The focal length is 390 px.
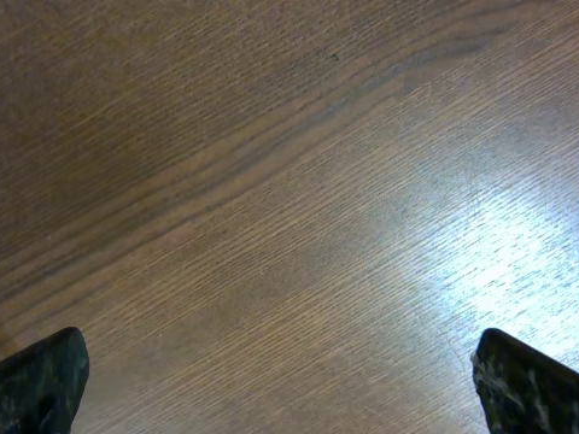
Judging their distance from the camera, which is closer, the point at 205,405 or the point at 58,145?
the point at 58,145

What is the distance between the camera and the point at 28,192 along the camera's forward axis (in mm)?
185

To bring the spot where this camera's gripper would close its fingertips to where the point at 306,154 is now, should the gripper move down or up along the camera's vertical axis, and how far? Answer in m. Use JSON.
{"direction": "up", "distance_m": 0.066}

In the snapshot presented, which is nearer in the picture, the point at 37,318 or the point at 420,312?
the point at 37,318

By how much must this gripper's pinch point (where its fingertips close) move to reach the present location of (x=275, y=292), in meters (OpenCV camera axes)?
(-0.005, 0.006, 0.114)

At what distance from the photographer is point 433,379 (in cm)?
23.1

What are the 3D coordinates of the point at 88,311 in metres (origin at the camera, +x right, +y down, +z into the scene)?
(-0.104, 0.049, 0.198)

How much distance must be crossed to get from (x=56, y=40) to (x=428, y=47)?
179 mm

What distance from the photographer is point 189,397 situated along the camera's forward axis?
0.700ft

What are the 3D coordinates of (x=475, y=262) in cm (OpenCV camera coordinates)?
(10.4, 2.5, 22.2)

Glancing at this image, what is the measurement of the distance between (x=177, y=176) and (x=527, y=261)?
0.654 feet

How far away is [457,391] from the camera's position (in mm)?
235

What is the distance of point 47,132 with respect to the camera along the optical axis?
0.182 m

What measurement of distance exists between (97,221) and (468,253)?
7.81 inches

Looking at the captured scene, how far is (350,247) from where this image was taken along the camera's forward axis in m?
0.210

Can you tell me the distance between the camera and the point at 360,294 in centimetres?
21.6

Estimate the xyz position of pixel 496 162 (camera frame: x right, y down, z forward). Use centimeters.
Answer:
(11.2, -3.0, 21.3)

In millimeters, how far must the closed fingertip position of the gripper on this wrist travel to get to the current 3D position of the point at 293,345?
126

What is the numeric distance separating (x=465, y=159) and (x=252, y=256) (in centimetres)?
12.4

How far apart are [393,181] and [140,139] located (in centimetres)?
13.0

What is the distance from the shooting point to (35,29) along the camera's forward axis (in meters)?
0.174

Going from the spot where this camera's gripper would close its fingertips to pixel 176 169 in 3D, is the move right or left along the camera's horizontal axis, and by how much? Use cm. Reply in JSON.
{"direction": "left", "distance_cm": 5.3}

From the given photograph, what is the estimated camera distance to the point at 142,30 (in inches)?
7.08

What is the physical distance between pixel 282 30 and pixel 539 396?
0.575 feet
